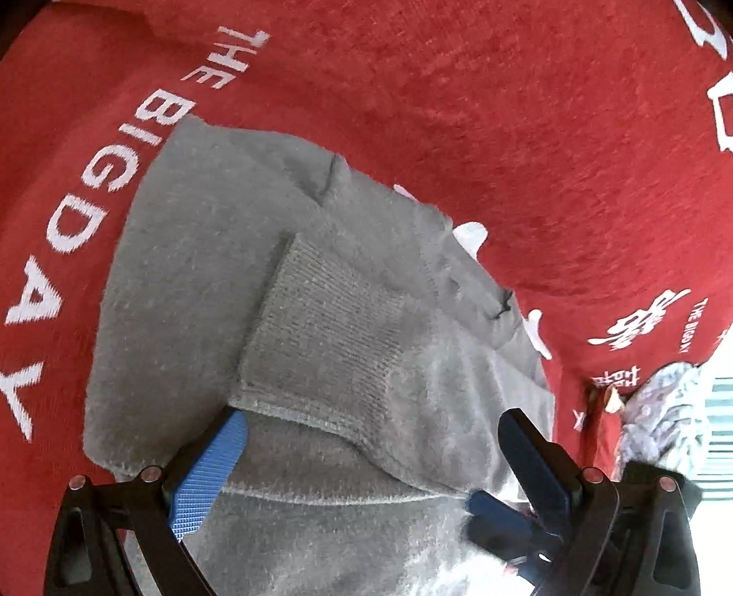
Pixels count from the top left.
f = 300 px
Tell me whether point (138, 436) is closer to the camera than point (444, 130). Return JSON.

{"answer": true}

Which is the closer of the two, the grey fleecy garment at pixel (212, 301) or point (563, 427)? Return JSON.

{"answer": "grey fleecy garment at pixel (212, 301)"}

Along the viewing direction, how far away is point (210, 200) (centimeters)? No need to be exact. Return JSON.

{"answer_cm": 12}

